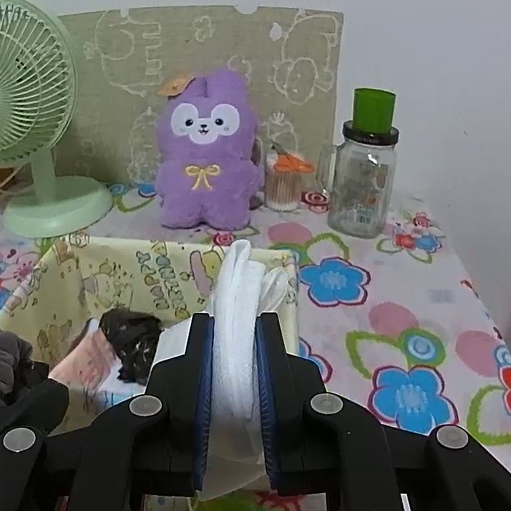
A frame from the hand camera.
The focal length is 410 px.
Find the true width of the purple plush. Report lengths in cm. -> 12.4 centimeters
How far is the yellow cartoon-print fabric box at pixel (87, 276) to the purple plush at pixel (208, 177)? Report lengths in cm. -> 22.1 centimeters
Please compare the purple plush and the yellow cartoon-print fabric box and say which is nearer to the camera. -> the yellow cartoon-print fabric box
